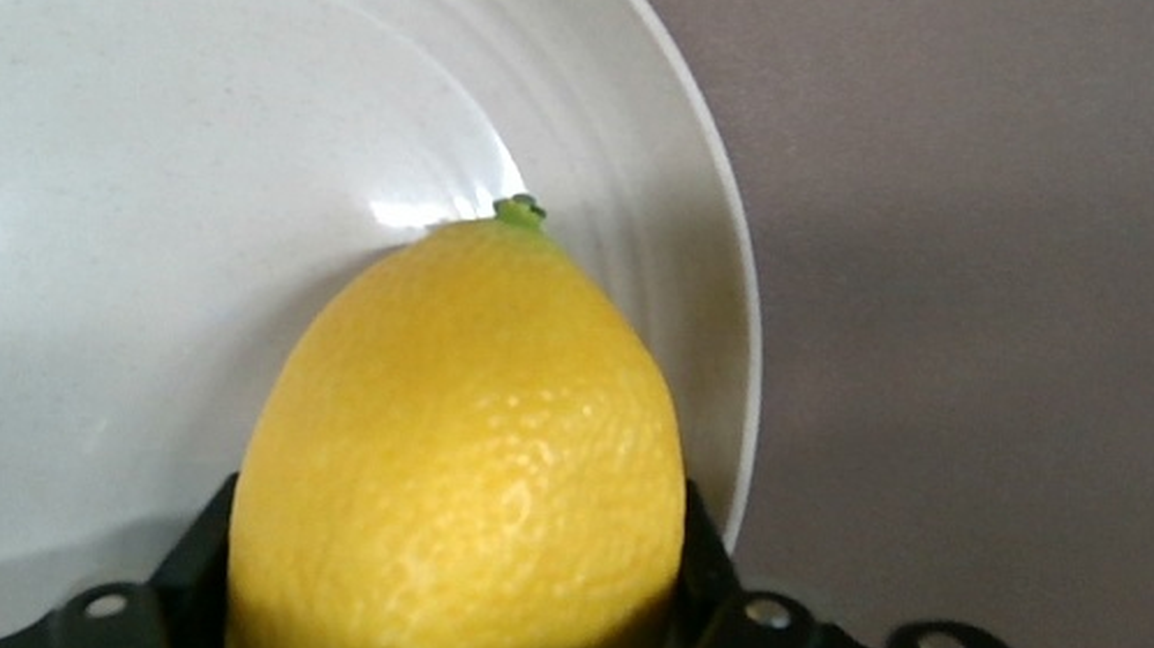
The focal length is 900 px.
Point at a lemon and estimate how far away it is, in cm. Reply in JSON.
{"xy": [461, 494], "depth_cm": 10.7}
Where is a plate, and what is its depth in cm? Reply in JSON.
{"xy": [158, 19], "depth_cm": 15.2}
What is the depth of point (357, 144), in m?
0.159
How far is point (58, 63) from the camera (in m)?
0.147
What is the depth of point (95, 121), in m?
0.148
